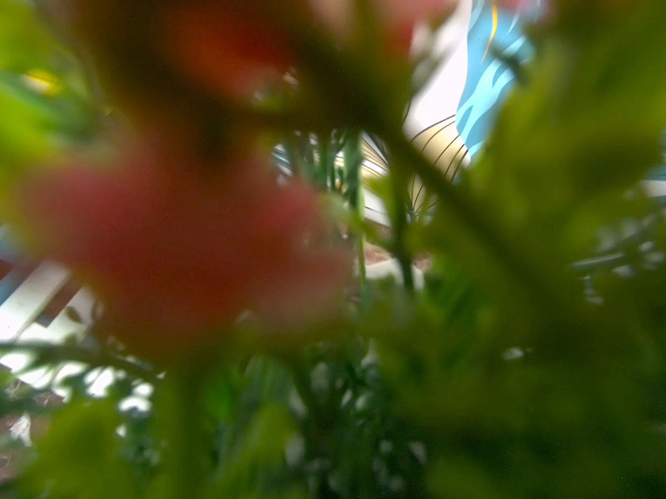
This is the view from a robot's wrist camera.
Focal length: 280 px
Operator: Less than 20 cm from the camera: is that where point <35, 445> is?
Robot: Yes.
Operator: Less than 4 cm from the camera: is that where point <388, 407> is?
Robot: No.
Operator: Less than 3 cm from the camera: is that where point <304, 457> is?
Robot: No.
